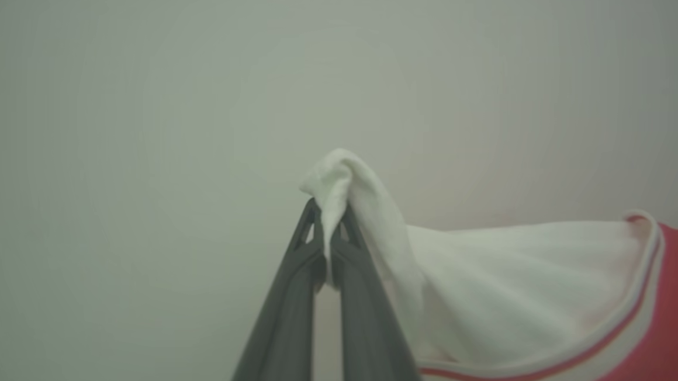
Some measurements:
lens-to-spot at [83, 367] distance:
28.5 cm
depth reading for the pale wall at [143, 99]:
24.1 cm
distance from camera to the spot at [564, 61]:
25.6 cm
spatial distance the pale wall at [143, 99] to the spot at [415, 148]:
23.9 cm
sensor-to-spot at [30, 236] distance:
25.7 cm
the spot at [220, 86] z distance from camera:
24.2 cm
